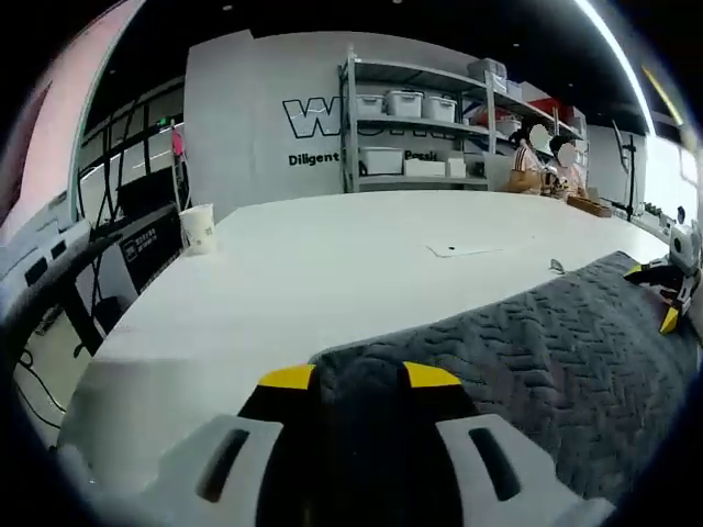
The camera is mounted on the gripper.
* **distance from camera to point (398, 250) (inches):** 13
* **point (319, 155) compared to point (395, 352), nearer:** point (395, 352)
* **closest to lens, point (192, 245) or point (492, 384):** point (492, 384)
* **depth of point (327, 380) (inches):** 5
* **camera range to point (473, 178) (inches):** 85
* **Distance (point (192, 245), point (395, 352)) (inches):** 16
